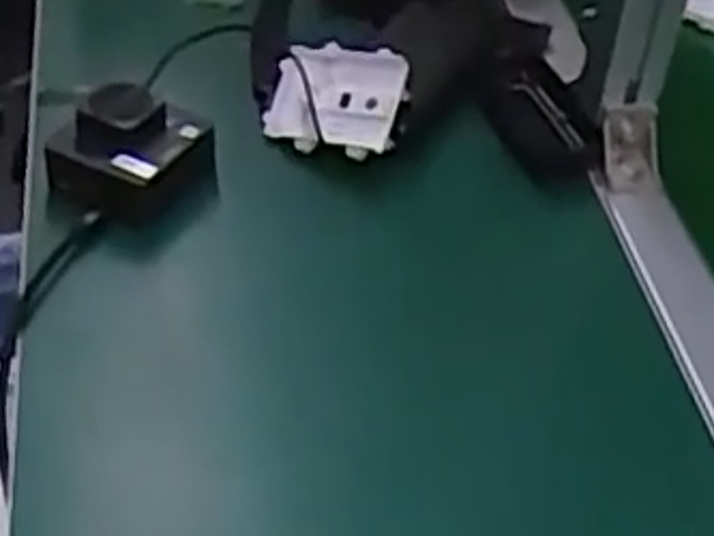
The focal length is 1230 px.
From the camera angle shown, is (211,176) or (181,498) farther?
(211,176)

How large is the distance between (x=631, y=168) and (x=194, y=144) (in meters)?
0.268

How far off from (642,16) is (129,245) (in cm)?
31.4

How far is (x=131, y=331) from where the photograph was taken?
2.219 feet

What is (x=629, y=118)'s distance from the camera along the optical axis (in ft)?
2.457

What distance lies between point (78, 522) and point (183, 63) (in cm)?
33.1

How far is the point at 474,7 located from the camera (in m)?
0.892

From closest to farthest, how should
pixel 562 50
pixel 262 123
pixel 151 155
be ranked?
pixel 151 155 < pixel 262 123 < pixel 562 50

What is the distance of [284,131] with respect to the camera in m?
0.757

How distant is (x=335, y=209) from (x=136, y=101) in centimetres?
13.4

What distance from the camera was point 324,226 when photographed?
745mm

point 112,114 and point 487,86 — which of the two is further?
point 487,86

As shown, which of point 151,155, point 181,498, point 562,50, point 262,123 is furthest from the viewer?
point 562,50

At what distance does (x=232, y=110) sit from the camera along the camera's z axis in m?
0.757

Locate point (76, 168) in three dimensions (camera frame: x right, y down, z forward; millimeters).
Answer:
(-155, -55, 685)

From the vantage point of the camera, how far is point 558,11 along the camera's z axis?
2.989 ft

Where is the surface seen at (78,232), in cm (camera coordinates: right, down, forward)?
(-15.4, -1.9, 68.3)

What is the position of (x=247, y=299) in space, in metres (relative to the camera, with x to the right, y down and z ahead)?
(-0.064, 0.018, 0.727)

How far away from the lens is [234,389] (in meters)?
0.680

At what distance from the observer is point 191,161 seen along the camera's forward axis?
0.715 metres

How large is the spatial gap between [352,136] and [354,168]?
0.067ft

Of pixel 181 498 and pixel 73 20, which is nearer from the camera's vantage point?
pixel 181 498

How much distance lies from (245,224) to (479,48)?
0.271 m
